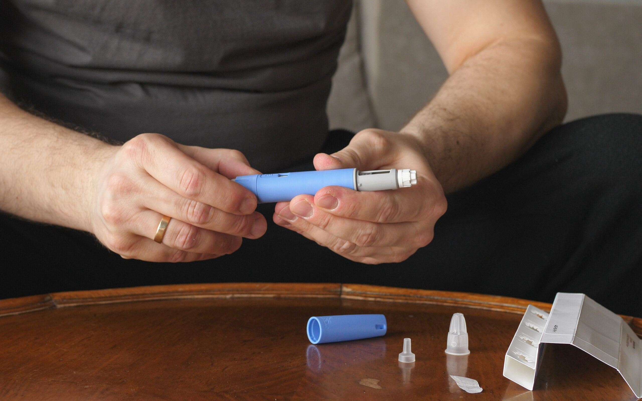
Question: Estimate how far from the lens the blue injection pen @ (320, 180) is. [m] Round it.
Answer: 0.57 metres

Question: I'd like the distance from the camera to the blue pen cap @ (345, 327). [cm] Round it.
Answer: 56 centimetres

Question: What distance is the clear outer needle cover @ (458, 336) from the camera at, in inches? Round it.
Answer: 21 inches

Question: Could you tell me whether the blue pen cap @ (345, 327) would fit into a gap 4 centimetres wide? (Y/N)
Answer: Y

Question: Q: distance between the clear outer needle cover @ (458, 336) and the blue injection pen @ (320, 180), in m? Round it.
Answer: 0.15 metres

